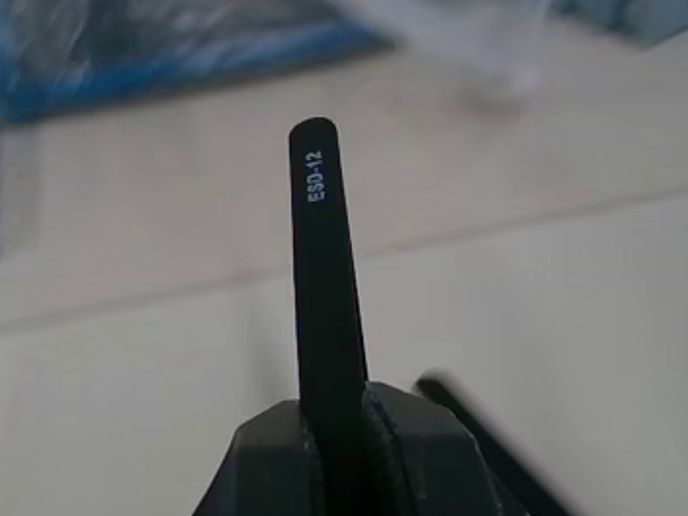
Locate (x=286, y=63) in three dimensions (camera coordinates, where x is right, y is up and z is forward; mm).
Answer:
(-21, 68, 280)

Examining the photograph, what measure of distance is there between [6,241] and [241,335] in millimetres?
89

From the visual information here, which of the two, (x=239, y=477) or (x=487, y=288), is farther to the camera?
(x=487, y=288)

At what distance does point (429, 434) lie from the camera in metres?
0.07

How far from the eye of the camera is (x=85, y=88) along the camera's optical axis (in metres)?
0.27

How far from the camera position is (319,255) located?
11.0 centimetres

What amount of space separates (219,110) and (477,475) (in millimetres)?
230

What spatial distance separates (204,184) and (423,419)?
17.4 cm

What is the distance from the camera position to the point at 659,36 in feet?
0.95

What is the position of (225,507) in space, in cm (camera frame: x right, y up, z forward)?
(-1.0, -2.2, 6.5)

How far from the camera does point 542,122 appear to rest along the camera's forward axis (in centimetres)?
25.1

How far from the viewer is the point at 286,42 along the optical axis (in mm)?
272

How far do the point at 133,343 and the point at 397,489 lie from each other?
12.8cm

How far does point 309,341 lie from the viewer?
3.93 inches

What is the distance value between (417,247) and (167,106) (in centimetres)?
12.8

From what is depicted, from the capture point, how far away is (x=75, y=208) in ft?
0.77

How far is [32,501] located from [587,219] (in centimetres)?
15.2

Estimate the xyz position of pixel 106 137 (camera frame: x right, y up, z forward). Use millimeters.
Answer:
(-84, 42, 271)

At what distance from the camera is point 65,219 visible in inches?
9.06
